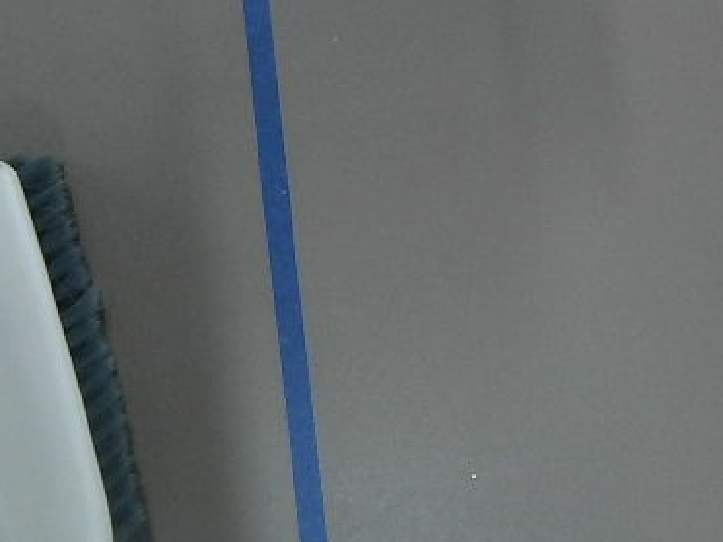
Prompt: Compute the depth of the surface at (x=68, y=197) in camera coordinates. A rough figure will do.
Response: 33 cm

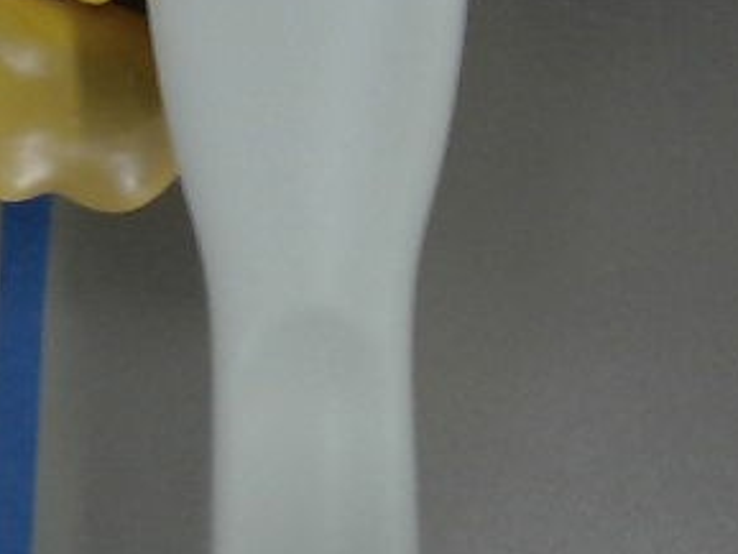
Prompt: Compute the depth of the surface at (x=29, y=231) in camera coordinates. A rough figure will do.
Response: 23 cm

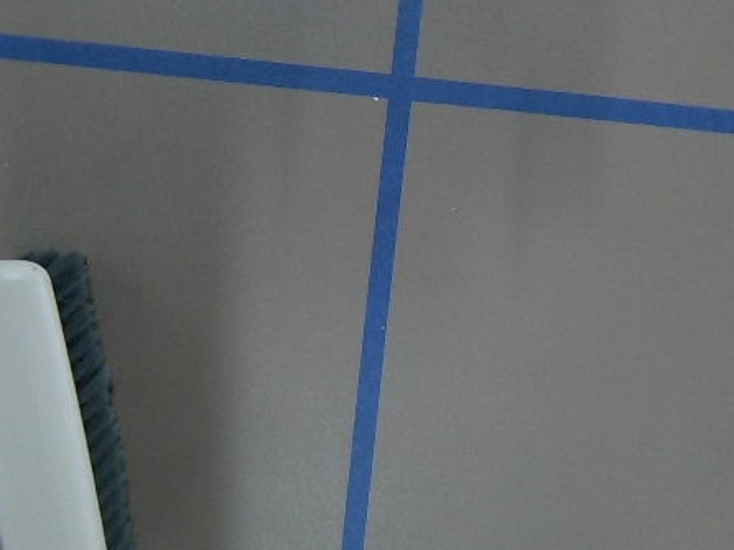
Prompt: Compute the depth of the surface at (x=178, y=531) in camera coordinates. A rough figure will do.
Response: 33 cm

